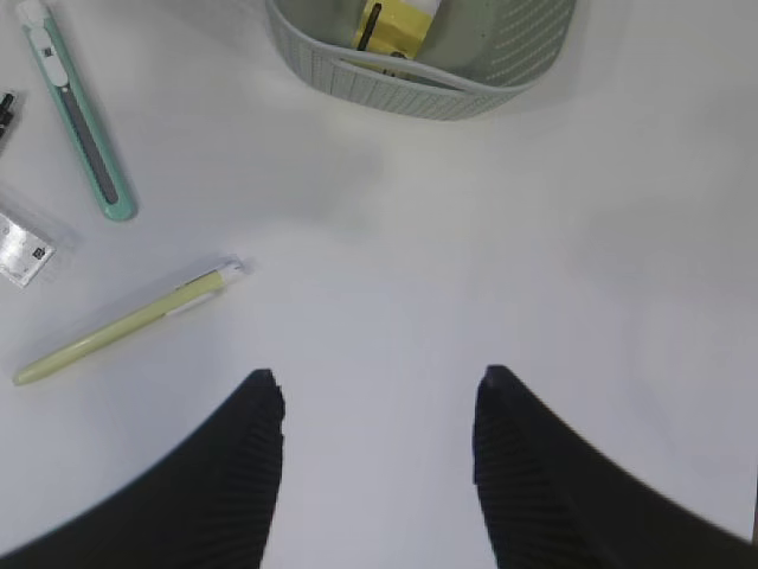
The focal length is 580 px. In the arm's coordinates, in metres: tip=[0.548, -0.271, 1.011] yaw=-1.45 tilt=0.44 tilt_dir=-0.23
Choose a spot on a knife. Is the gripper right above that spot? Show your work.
Knife: at (77, 119)
Spot straight below the gripper: (307, 298)
Offset right in the image ≈ -0.123 m
Offset up in the image ≈ 0.100 m
Image right, in the arm's axes = (cos(yaw), sin(yaw)) = (cos(-1.45), sin(-1.45)) = (0.121, -0.993)
Image up, in the arm's axes = (-sin(yaw), cos(yaw)) = (0.993, 0.121)
Move = offset right * image right + offset up * image up = -0.123 * (0.121, -0.993) + 0.100 * (0.993, 0.121) = (0.084, 0.134) m
Goal = tip + move = (0.548, -0.271) + (0.084, 0.134) = (0.632, -0.137) m
Length of the move = sqrt(0.084^2 + 0.134^2) = 0.158 m
Lined up (within 0.02 m)? 0.158 >= 0.02, so no
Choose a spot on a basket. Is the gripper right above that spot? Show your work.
Basket: at (415, 89)
Spot straight below the gripper: (307, 298)
Offset right in the image ≈ 0.048 m
Offset up in the image ≈ 0.105 m
Image right, in the arm's axes = (cos(yaw), sin(yaw)) = (cos(-1.45), sin(-1.45)) = (0.121, -0.993)
Image up, in the arm's axes = (-sin(yaw), cos(yaw)) = (0.993, 0.121)
Move = offset right * image right + offset up * image up = 0.048 * (0.121, -0.993) + 0.105 * (0.993, 0.121) = (0.110, -0.035) m
Goal = tip + move = (0.548, -0.271) + (0.110, -0.035) = (0.658, -0.306) m
Length of the move = sqrt(0.110^2 + (-0.035)^2) = 0.115 m
Lined up (within 0.02 m)? 0.115 >= 0.02, so no
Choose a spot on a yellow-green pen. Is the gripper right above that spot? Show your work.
Yellow-green pen: at (132, 321)
Spot straight below the gripper: (307, 298)
Offset right in the image ≈ -0.094 m
Offset up in the image ≈ -0.010 m
Image right, in the arm's axes = (cos(yaw), sin(yaw)) = (cos(-1.45), sin(-1.45)) = (0.121, -0.993)
Image up, in the arm's axes = (-sin(yaw), cos(yaw)) = (0.993, 0.121)
Move = offset right * image right + offset up * image up = -0.094 * (0.121, -0.993) + (-0.010) * (0.993, 0.121) = (-0.021, 0.092) m
Goal = tip + move = (0.548, -0.271) + (-0.021, 0.092) = (0.527, -0.179) m
Length of the move = sqrt((-0.021)^2 + 0.092^2) = 0.094 m
Lined up (within 0.02 m)? 0.094 >= 0.02, so no
